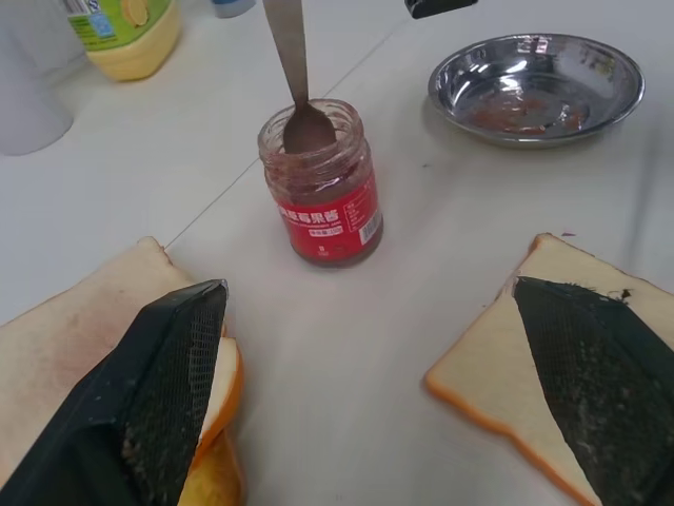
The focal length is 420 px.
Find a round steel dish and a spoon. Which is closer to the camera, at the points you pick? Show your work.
Round steel dish: at (537, 84), depth ≈ 32.1 cm
Spoon: at (300, 106), depth ≈ 19.7 cm
Comparison: 19.7 < 32.1
Closer to the camera: spoon
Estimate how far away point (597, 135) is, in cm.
28.1
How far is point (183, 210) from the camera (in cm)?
31.1
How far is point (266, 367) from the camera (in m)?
0.215
